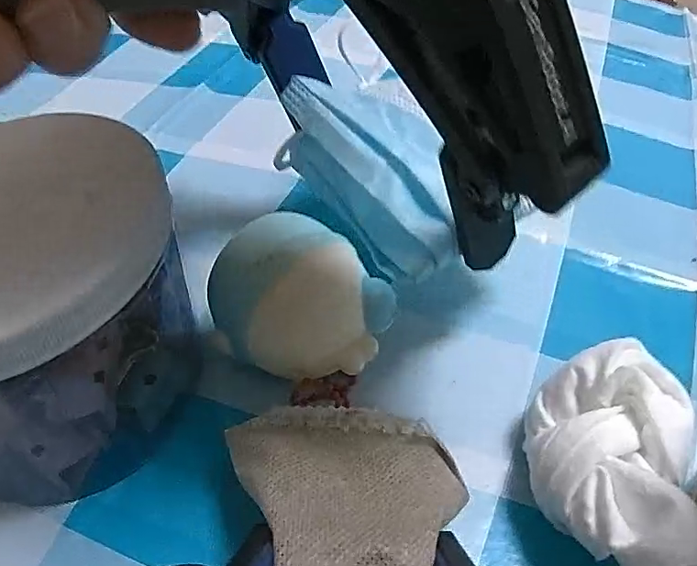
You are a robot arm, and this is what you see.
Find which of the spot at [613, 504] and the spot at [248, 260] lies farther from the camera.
The spot at [248, 260]
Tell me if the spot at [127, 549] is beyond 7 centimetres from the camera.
Yes
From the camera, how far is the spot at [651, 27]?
43.3 centimetres
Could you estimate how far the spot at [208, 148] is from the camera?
30.0 centimetres
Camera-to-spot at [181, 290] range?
18.8 centimetres
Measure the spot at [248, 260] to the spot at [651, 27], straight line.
38.8 centimetres
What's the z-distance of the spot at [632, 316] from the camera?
23.0 centimetres
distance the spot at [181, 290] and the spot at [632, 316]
15.4 centimetres
